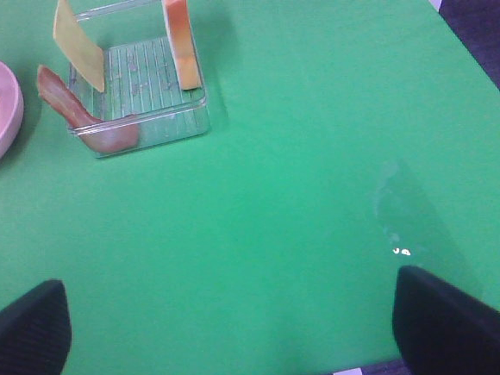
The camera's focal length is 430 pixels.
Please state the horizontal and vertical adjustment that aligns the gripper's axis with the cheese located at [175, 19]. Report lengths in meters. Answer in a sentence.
Shift it 0.037 metres left and 0.078 metres up.
